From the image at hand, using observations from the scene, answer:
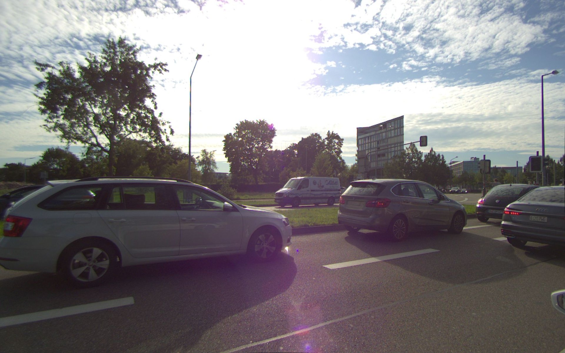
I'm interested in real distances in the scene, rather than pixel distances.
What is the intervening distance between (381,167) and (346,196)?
73.3m

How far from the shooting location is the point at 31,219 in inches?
145

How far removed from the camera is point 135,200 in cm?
484

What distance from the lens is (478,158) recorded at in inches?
817

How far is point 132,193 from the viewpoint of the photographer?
4950mm

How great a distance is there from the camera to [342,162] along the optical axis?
243 ft

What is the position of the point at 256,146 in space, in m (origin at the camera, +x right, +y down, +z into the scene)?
(-7.53, -8.32, 77.96)

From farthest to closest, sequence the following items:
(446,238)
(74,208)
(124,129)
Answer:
(124,129)
(446,238)
(74,208)

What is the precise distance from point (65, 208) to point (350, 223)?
6.24 m

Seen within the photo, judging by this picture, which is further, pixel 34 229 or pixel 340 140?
pixel 340 140

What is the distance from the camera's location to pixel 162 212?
4423 mm

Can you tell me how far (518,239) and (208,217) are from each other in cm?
675

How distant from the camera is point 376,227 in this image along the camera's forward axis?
721 cm

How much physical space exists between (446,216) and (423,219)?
1.26 m

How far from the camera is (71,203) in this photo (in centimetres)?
397

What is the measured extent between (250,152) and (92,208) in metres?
74.5

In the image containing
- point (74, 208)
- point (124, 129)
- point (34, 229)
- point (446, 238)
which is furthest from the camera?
point (124, 129)

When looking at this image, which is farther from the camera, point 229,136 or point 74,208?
point 229,136

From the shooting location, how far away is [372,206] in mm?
7201

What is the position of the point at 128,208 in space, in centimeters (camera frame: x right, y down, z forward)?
(-255, 46, 473)

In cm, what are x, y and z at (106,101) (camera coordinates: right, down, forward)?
(-1164, -485, 1893)

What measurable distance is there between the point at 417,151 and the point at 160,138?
2922 inches

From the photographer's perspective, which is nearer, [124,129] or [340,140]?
[124,129]
